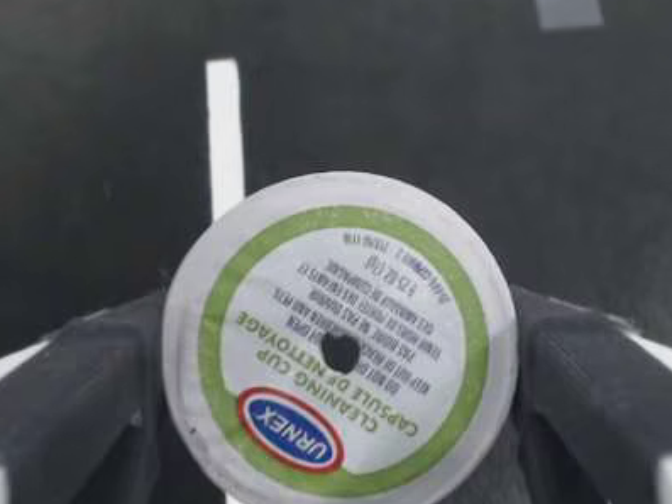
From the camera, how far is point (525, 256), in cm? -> 27.8
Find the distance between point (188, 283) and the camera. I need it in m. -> 0.117
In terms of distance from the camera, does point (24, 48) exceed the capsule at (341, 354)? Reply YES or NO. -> YES
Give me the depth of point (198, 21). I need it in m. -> 0.308
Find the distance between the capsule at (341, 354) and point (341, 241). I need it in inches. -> 0.5
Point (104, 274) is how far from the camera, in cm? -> 28.0
